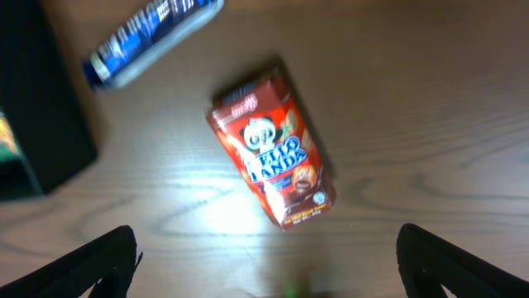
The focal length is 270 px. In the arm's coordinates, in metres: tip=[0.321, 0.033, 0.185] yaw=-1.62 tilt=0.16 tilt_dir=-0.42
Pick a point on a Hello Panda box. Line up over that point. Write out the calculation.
Hello Panda box: at (256, 121)
Going straight down, the gripper lands at: (253, 138)
Offset right in the image ~ 0.003 m
Offset up in the image ~ 0.016 m
Image right, in the arm's axes = (cos(yaw), sin(yaw)) = (cos(-1.62), sin(-1.62)) = (-0.049, -0.999)
Image up, in the arm's axes = (-sin(yaw), cos(yaw)) = (0.999, -0.049)
Move = offset right * image right + offset up * image up = 0.003 * (-0.049, -0.999) + 0.016 * (0.999, -0.049) = (0.016, -0.004) m
Target = tip + move = (0.321, 0.033) + (0.016, -0.004) = (0.337, 0.029) m
Distance to move = sqrt(0.016**2 + (-0.004)**2) = 0.016 m
Already lined up (within 0.02 m)? 0.016 < 0.02, so yes
